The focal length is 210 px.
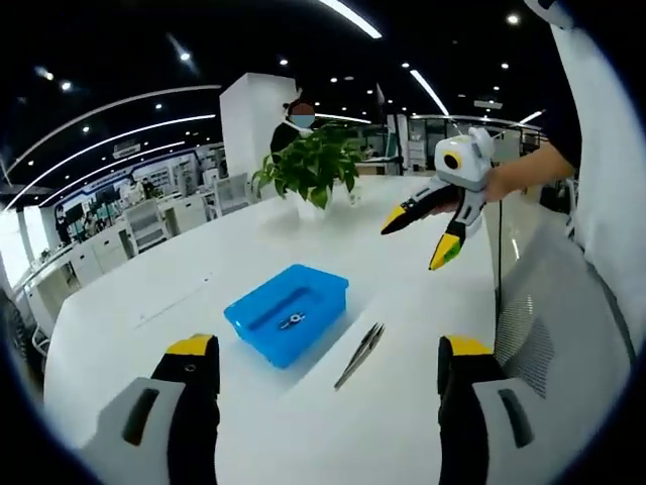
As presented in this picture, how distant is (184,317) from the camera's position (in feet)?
1.110

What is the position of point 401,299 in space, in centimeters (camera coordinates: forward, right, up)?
(34.3, 12.7, -9.7)

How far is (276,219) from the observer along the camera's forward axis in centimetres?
86.6

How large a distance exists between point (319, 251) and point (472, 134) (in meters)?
0.438

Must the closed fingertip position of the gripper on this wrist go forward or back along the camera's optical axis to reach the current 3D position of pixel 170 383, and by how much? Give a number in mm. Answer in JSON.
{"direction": "back", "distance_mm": 62}

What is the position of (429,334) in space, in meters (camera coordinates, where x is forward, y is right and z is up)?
(0.261, 0.147, -0.131)

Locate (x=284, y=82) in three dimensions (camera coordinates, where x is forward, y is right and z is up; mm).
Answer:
(2927, -762, 2844)

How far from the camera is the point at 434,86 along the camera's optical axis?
3.297m

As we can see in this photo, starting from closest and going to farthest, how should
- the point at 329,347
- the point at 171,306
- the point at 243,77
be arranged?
the point at 329,347 → the point at 171,306 → the point at 243,77

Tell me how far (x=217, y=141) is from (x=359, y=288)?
6.251m

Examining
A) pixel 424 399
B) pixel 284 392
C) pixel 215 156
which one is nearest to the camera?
pixel 424 399

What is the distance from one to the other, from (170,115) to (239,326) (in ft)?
17.434

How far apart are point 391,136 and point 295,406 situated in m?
2.132

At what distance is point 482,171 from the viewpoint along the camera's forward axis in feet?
0.690

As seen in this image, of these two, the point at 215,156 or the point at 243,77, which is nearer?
the point at 243,77

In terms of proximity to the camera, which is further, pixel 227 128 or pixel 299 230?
pixel 227 128

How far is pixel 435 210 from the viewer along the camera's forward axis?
29.8 cm

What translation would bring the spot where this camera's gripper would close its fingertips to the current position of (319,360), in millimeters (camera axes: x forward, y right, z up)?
(138, -14, -97)

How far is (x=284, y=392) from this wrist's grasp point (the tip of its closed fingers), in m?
0.162

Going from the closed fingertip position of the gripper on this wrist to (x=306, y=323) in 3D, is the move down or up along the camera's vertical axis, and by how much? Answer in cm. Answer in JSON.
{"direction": "down", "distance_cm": 4.5}

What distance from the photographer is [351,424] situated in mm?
163

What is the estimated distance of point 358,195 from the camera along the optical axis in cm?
87.4

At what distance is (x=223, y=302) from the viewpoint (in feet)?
1.257

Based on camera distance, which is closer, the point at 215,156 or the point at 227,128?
the point at 227,128

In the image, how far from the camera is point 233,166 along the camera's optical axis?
340.1 cm

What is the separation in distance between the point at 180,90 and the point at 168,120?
1.420 metres

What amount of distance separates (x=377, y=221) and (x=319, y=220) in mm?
212
